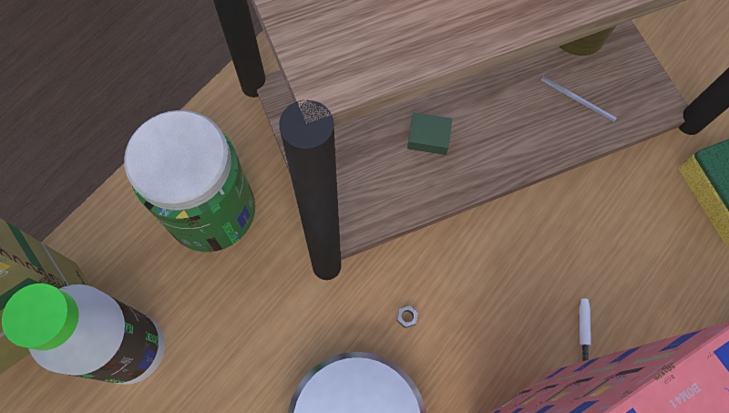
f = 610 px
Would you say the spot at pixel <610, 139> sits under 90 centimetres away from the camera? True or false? true
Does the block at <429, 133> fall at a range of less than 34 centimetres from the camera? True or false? false
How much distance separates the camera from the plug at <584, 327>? The camera is 41.2 centimetres from the plug at <584, 327>.
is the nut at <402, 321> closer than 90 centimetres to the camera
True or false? true
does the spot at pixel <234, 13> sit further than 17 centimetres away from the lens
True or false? true
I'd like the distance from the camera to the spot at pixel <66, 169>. I'd say 142.9 centimetres.
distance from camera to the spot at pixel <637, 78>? It's roughly 47.6 centimetres from the lens.
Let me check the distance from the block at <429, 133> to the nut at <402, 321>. About 13.6 centimetres, straight-line.
